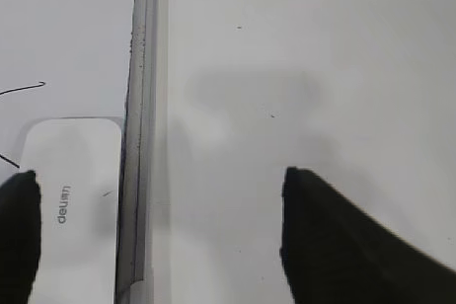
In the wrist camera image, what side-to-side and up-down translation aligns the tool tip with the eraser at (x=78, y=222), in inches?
Left: 1.7 inches, then down: 4.0 inches.
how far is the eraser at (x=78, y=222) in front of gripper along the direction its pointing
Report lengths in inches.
4.7 inches.
